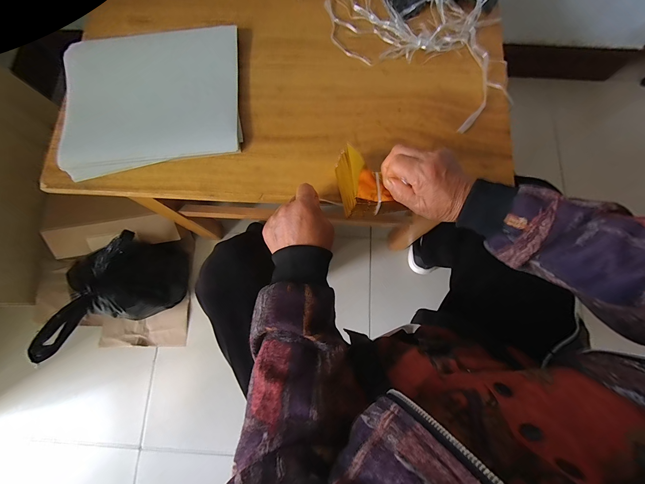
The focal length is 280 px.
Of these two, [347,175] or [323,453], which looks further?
[347,175]

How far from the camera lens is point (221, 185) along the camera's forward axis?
402 mm

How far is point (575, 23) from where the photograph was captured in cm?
77.8

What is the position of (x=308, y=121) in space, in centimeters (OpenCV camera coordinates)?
(-2.0, -17.9, 42.1)

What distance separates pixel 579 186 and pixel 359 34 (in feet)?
3.280

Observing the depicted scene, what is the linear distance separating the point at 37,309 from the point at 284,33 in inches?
38.81

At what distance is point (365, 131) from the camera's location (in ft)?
1.356

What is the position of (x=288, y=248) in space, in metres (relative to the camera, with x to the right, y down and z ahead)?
(-0.038, 0.008, 0.319)

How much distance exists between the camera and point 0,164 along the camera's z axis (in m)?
0.749

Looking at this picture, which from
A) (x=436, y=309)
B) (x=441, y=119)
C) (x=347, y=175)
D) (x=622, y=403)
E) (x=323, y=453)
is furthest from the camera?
(x=436, y=309)

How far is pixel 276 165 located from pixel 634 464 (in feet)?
1.363

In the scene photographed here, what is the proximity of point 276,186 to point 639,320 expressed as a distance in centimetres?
41.4

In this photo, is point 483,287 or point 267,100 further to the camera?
point 483,287

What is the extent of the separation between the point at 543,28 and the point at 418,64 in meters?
0.728

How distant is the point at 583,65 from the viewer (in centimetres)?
90.0

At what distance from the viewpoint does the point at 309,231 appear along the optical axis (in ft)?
1.037

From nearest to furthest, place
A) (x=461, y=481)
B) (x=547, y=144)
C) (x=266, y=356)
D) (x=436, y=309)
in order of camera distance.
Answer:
(x=461, y=481) → (x=266, y=356) → (x=436, y=309) → (x=547, y=144)

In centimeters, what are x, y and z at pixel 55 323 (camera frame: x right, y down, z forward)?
(-60.3, 18.5, 64.2)

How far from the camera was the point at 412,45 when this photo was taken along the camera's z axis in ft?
1.404

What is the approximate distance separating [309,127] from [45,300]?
948mm

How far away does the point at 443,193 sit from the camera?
0.312 meters

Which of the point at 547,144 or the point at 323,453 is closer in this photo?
the point at 323,453

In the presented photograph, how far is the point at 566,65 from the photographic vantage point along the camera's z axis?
91.2 cm
